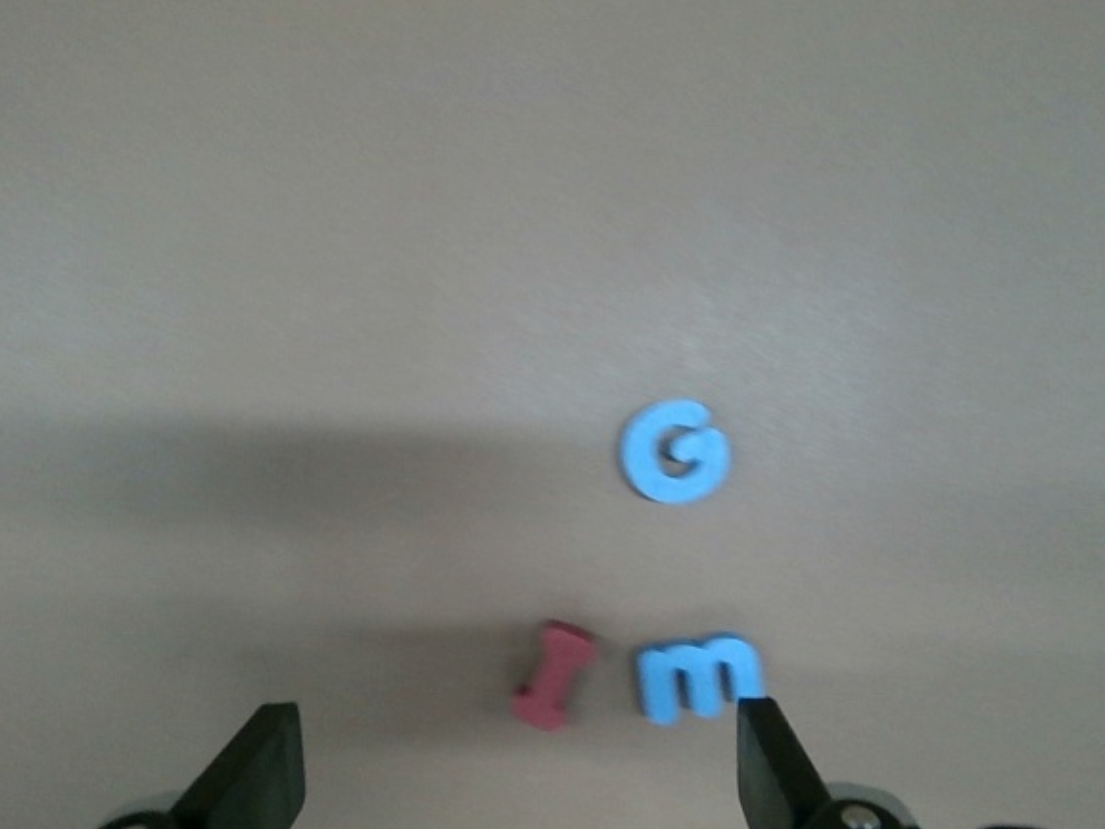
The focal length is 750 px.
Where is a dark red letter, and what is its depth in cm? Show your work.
Position in the image: (557, 674)
Endpoints: (533, 726), (574, 625)
Size in the image = √((574 − 533)² + (726 − 625)²) = 109 px
Actual size ≈ 3.4 cm
Distance = focal length × actual size ÷ size in the image = 750 × 3.4 ÷ 109 = 23.4 cm
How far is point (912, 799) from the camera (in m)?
0.243
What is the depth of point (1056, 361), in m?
0.241
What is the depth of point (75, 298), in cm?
22.9
